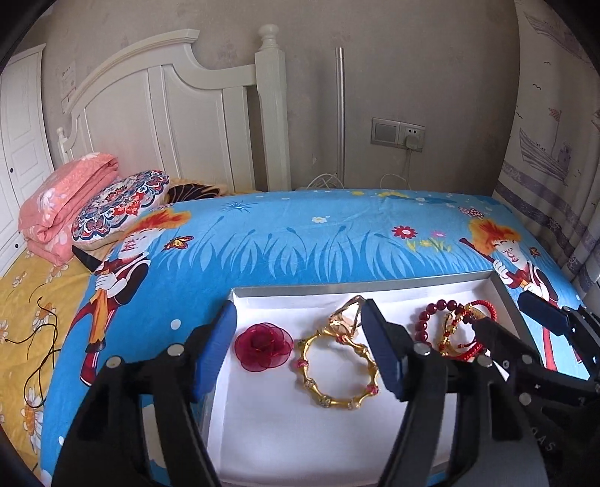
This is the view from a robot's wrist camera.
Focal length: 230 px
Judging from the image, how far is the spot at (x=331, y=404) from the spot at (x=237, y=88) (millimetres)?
763 millimetres.
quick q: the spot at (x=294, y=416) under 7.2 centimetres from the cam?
No.
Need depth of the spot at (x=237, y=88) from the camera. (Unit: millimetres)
565 millimetres.
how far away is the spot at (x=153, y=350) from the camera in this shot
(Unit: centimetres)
17.8 centimetres.
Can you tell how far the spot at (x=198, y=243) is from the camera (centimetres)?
30.3 centimetres.
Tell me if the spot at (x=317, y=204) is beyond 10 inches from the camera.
Yes.
